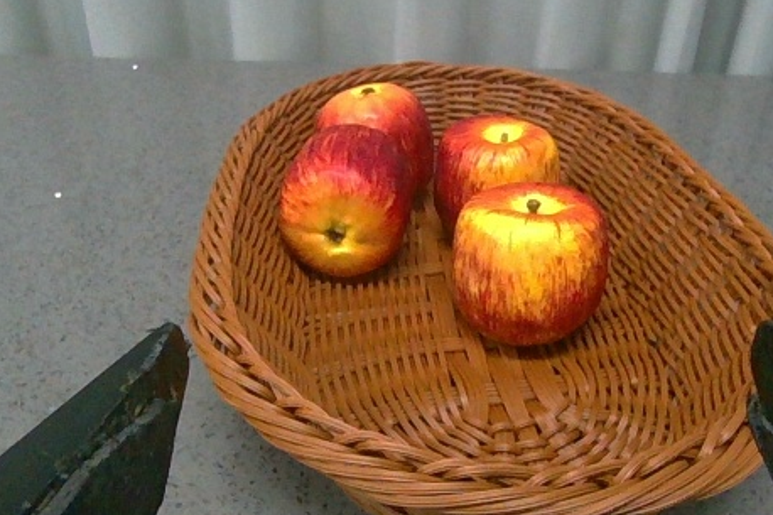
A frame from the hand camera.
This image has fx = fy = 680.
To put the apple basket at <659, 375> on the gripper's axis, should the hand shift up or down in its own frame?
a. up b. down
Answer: b
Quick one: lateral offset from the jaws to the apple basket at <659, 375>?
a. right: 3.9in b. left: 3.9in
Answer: a
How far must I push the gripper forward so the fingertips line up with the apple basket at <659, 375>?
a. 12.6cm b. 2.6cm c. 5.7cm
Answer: a
